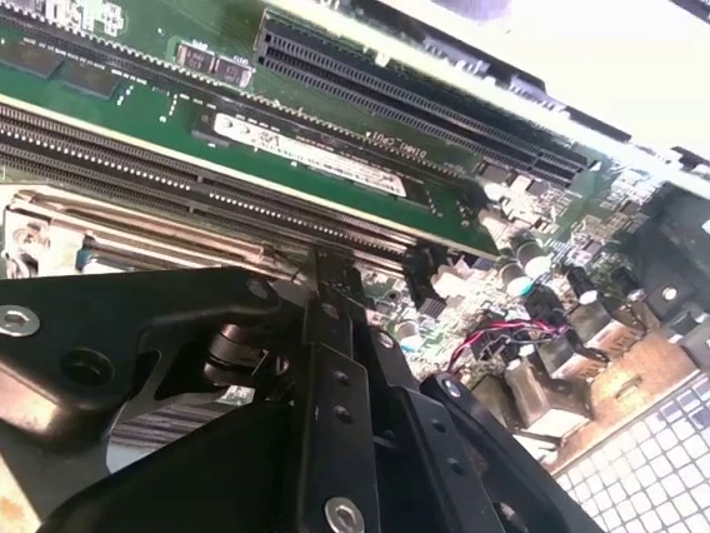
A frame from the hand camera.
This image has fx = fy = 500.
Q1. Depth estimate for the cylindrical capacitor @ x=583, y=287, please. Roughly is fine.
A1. As far as I can tell, the cylindrical capacitor @ x=583, y=287 is 16 centimetres from the camera.

